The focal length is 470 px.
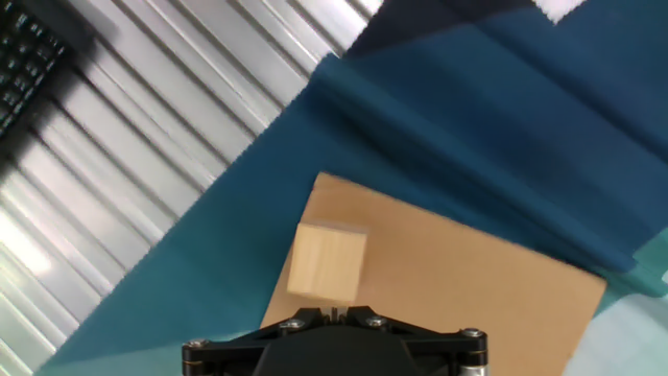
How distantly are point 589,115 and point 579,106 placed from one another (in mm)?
12

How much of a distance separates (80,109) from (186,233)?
164 mm

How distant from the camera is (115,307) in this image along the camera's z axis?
0.485 m

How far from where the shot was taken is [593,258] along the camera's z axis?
42.2cm

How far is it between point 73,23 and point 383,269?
1.254ft

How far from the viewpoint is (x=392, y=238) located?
0.451 m

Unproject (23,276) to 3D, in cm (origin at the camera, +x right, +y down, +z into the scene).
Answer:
(-32.8, 8.5, 49.1)

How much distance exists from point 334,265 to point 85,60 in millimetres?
325

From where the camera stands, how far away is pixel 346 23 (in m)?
0.451

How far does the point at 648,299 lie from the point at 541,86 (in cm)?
22.2

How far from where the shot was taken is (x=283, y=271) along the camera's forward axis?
0.465 meters

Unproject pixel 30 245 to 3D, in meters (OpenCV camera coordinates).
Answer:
(-0.318, 0.053, 0.489)

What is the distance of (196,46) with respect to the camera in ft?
1.520

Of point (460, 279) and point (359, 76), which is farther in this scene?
point (460, 279)

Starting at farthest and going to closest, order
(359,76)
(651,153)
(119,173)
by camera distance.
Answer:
(119,173), (651,153), (359,76)

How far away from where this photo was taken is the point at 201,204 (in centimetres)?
47.1

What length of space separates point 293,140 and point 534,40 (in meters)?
0.243

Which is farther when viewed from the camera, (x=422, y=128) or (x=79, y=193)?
(x=79, y=193)

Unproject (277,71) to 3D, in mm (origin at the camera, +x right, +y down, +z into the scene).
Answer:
(-59, -120, 458)

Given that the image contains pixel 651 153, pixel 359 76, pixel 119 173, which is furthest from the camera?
pixel 119 173

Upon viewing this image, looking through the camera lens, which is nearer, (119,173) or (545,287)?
(545,287)

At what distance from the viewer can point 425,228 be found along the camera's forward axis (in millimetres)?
449

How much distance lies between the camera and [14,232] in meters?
0.489
